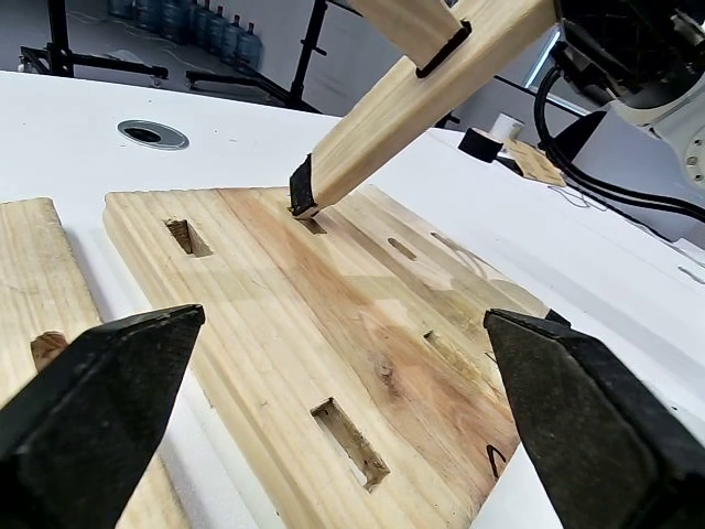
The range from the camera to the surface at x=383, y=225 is 30.4 cm.
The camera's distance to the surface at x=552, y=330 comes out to 7.2 cm.
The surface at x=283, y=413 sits 12.9 cm from the camera.
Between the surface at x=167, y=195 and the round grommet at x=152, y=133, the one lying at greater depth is the round grommet at x=152, y=133.
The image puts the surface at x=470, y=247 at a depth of 39.3 cm.
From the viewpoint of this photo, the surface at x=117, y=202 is 18.8 cm away.
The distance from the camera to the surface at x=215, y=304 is 15.7 cm.
